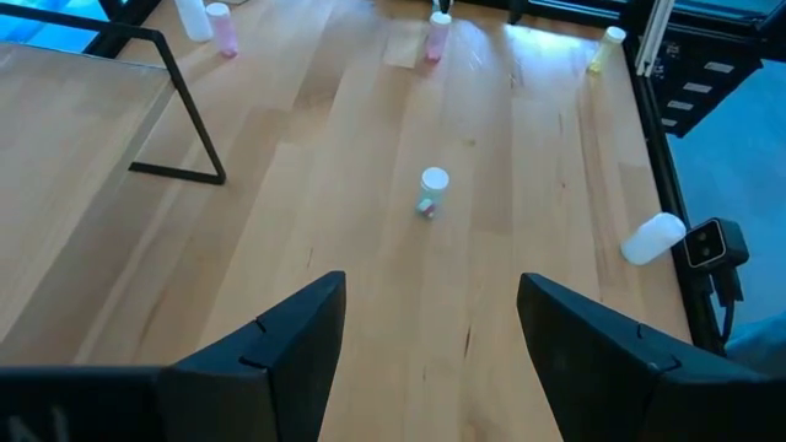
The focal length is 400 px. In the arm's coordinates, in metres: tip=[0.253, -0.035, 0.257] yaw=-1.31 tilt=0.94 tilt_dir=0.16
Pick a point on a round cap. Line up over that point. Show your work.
Round cap: pixel (435, 178)
Where the gripper would land: (365, 422)
Error right in the picture ≈ 0.055 m
Error up in the picture ≈ 0.212 m
Picture right, in the arm's axes = (cos(yaw), sin(yaw)) = (cos(-1.31), sin(-1.31)) = (0.258, -0.966)
Picture up, in the arm's axes = (-sin(yaw), cos(yaw)) = (0.966, 0.258)
Move = error right · picture right + error up · picture up = 0.055 · (0.258, -0.966) + 0.212 · (0.966, 0.258) = (0.219, 0.002) m
Target = tip + move = (0.253, -0.035) + (0.219, 0.002) = (0.472, -0.033) m
Length of the move = √(0.219² + 0.002²) = 0.219 m
Lined up before the move (within 0.02 m)? 0.219 ≥ 0.02, so no
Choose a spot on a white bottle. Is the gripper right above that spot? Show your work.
White bottle: pixel (658, 233)
Where the gripper would land: (365, 422)
Error right in the picture ≈ 0.283 m
Error up in the picture ≈ 0.169 m
Picture right, in the arm's axes = (cos(yaw), sin(yaw)) = (cos(-1.31), sin(-1.31)) = (0.258, -0.966)
Picture up, in the arm's axes = (-sin(yaw), cos(yaw)) = (0.966, 0.258)
Move = error right · picture right + error up · picture up = 0.283 · (0.258, -0.966) + 0.169 · (0.966, 0.258) = (0.236, -0.230) m
Target = tip + move = (0.253, -0.035) + (0.236, -0.230) = (0.489, -0.265) m
Length of the move = √(0.236² + (-0.230)²) = 0.330 m
Lined up (within 0.02 m)? 0.330 ≥ 0.02, so no
